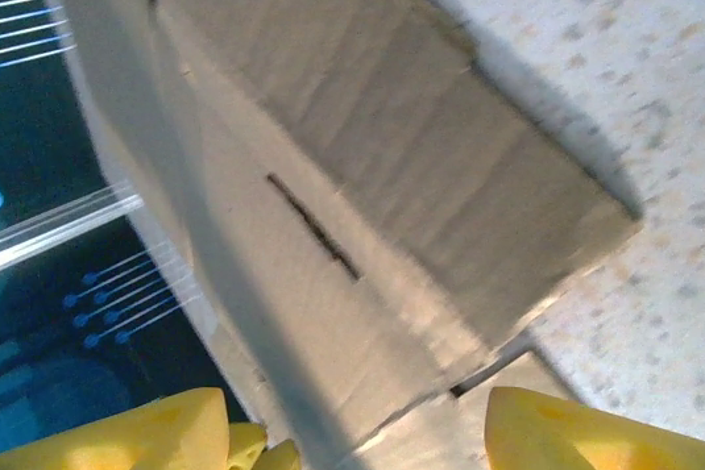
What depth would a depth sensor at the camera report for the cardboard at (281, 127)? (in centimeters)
The cardboard at (281, 127) sits about 16.0 centimetres away.
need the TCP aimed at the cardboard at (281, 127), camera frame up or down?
It has to go up to point at the cardboard at (281, 127).
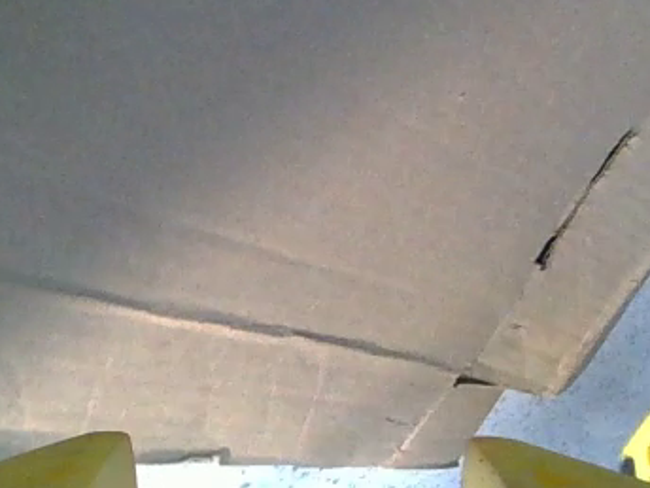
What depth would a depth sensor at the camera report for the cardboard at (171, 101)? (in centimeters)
The cardboard at (171, 101) sits about 16.1 centimetres away.
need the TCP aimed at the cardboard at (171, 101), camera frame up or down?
It has to go up to point at the cardboard at (171, 101).
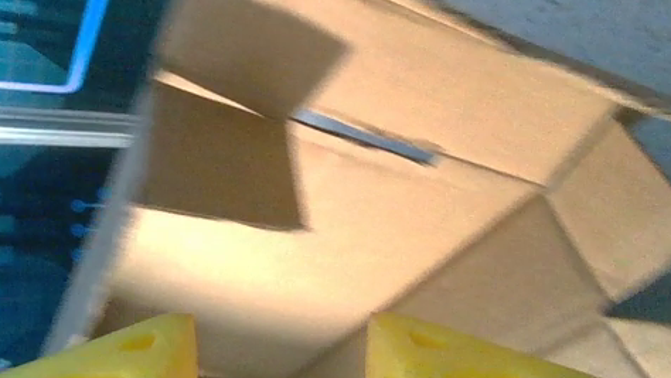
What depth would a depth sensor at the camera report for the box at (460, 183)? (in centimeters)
The box at (460, 183) sits about 21.6 centimetres away.
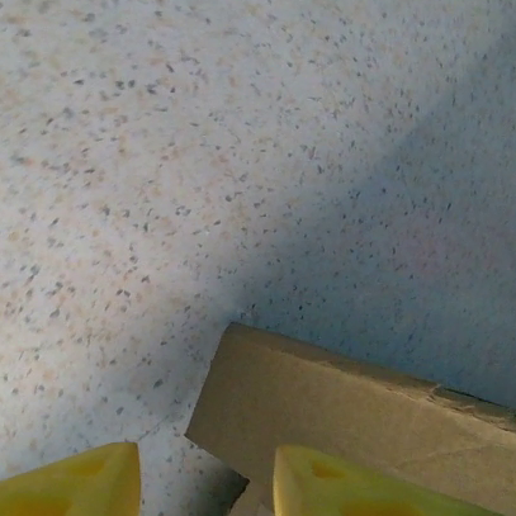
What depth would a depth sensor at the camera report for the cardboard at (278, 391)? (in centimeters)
The cardboard at (278, 391) sits about 17.6 centimetres away.
